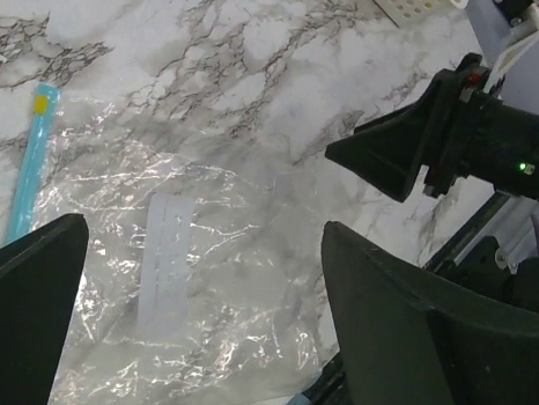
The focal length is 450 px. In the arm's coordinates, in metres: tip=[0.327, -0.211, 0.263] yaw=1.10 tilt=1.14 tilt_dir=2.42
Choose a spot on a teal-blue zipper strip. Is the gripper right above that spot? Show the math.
Teal-blue zipper strip: at (48, 94)
Going straight down, the gripper lands at: (62, 252)
Offset right in the image ~ -0.022 m
Offset up in the image ~ 0.127 m
Image right, in the arm's axes = (cos(yaw), sin(yaw)) = (cos(1.10), sin(1.10)) = (0.454, 0.891)
Image up, in the arm's axes = (-sin(yaw), cos(yaw)) = (-0.891, 0.454)
Move = offset right * image right + offset up * image up = -0.022 * (0.454, 0.891) + 0.127 * (-0.891, 0.454) = (-0.123, 0.038) m
New position = tip + move = (0.327, -0.211) + (-0.123, 0.038) = (0.204, -0.173) m
Distance to move = sqrt((-0.123)**2 + 0.038**2) = 0.129 m
Lined up (within 0.02 m)? 0.129 >= 0.02, so no
